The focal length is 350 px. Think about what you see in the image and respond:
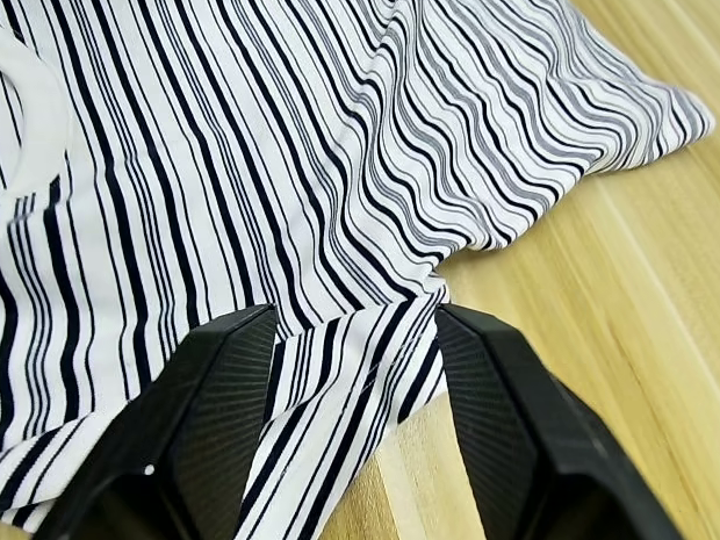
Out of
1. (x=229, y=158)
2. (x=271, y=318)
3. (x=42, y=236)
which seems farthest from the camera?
(x=229, y=158)

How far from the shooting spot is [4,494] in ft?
0.321

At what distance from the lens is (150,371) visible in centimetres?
12.3

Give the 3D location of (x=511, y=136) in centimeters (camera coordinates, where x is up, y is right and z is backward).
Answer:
(7.4, 8.5, -20.1)

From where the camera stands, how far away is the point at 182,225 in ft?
0.493

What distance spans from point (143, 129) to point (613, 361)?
0.243 meters

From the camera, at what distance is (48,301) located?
0.410 ft

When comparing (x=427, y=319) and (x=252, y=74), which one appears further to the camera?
(x=252, y=74)

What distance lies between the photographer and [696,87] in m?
0.268

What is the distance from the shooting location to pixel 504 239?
0.173 meters

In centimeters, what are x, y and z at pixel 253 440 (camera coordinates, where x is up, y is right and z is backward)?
(-4.2, -2.6, -8.5)

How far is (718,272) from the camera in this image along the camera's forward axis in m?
0.197

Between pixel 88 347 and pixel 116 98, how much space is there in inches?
4.65

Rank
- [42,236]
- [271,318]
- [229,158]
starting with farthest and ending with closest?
[229,158]
[42,236]
[271,318]

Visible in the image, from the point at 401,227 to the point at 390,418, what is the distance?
3.34 inches

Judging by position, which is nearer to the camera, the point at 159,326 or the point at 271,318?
the point at 271,318

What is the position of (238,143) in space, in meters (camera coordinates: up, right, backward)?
(0.061, -0.058, -0.175)

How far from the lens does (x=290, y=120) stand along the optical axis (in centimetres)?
18.6

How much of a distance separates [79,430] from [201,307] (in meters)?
0.053

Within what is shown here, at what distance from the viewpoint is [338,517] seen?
0.373 ft

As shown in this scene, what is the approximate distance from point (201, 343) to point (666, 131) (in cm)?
28.9

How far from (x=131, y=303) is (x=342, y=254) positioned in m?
0.083
